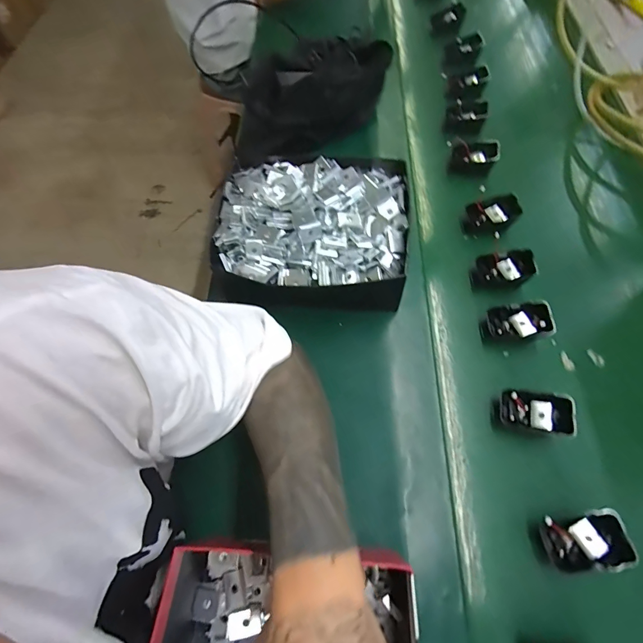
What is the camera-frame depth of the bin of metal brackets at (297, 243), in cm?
45.8
